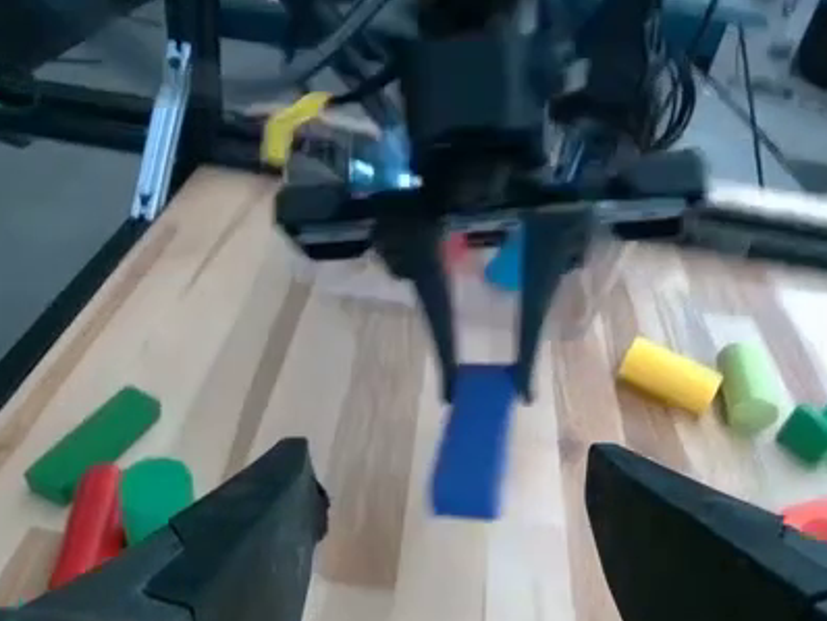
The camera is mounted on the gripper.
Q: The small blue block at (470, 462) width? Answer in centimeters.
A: Approximately 2.3cm.
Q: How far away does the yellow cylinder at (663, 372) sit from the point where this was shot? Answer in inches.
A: 17.5in from the camera.
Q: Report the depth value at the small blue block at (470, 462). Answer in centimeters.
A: Close to 24.5cm.
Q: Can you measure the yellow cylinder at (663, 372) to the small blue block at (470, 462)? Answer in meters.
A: The distance is about 0.250m.
